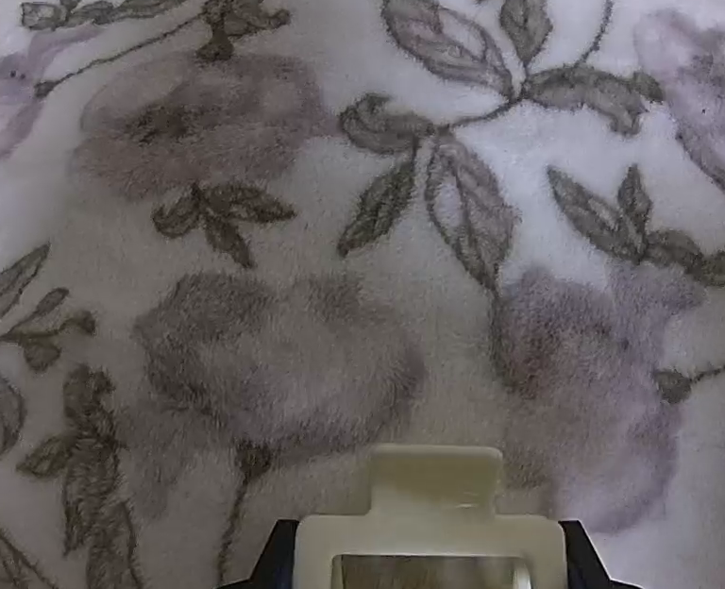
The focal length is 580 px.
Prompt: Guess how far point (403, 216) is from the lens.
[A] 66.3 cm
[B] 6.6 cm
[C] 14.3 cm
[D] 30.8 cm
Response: C

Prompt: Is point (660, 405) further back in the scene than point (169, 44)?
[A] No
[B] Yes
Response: A

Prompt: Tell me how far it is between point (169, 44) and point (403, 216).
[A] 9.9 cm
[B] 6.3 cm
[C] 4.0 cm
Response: A

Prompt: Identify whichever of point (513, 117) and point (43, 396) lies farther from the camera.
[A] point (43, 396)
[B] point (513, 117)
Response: B

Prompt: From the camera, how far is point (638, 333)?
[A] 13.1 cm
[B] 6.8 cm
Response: A

